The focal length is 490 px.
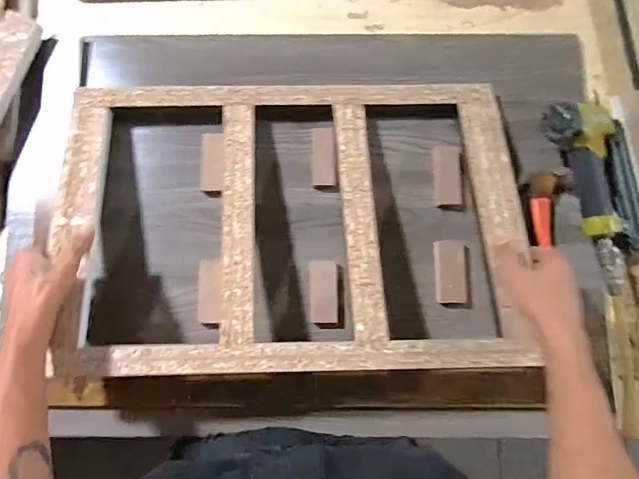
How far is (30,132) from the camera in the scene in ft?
2.096

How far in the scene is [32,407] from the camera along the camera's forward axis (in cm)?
41.4

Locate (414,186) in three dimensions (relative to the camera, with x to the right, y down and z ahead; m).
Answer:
(0.128, -0.073, 0.687)

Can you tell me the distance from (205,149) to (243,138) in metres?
0.066

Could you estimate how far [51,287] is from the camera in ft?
1.523

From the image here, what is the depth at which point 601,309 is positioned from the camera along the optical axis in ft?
2.240

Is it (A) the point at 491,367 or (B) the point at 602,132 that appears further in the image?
(B) the point at 602,132

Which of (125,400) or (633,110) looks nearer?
(125,400)

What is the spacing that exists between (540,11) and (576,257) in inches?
14.29

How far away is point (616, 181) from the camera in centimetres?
68.7

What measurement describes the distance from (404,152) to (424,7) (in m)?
0.219

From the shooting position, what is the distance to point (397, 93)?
2.168ft

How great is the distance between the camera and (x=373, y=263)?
57.9 centimetres

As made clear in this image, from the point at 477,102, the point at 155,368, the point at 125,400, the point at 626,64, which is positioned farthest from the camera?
the point at 626,64

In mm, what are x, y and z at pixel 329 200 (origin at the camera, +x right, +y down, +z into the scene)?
(11, -52, 656)

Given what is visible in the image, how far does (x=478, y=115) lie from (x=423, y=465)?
0.442m

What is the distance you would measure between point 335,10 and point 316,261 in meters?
0.373

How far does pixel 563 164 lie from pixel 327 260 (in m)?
0.341

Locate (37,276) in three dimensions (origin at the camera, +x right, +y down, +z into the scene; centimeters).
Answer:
(-28.0, 3.7, 46.3)

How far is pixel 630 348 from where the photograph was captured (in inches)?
26.89

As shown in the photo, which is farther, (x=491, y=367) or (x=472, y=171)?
(x=472, y=171)

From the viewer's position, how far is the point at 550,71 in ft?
2.286

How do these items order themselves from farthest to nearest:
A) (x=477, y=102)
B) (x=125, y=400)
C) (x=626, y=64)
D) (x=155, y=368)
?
(x=626, y=64), (x=477, y=102), (x=125, y=400), (x=155, y=368)
